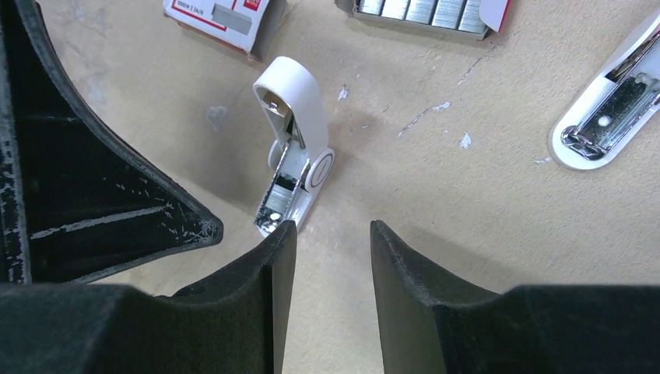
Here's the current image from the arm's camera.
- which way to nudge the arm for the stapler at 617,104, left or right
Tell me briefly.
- Relative to my fingers, the stapler at 617,104 is on my right.
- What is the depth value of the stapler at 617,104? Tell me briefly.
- The camera is separated from the stapler at 617,104 by 14.0 cm.
